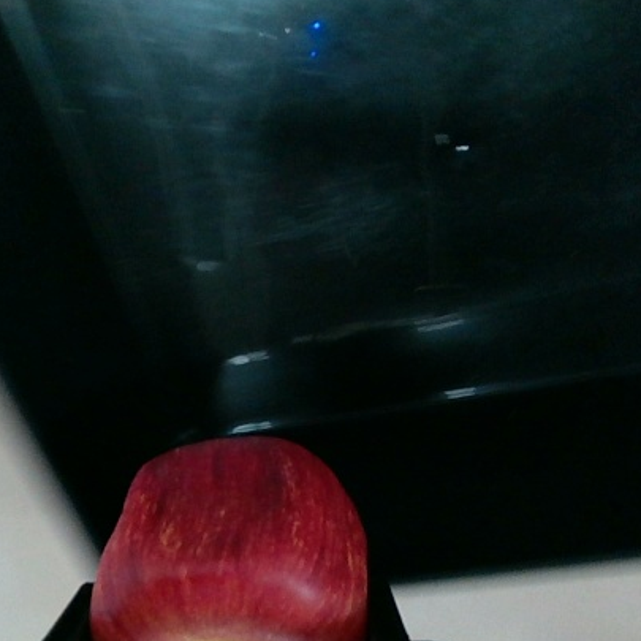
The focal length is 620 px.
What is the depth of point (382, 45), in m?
0.217
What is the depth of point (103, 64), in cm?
22.7
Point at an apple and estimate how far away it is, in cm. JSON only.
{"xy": [228, 606], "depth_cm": 12.4}
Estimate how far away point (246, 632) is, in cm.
12.5
